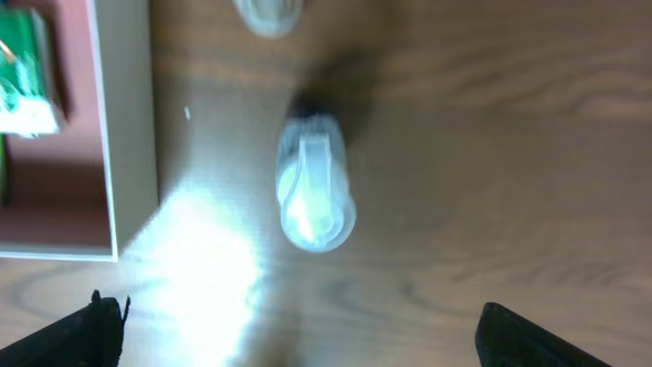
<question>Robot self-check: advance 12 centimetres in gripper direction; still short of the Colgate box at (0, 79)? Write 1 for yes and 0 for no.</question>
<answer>1</answer>
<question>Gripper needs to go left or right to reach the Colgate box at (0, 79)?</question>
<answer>Left</answer>
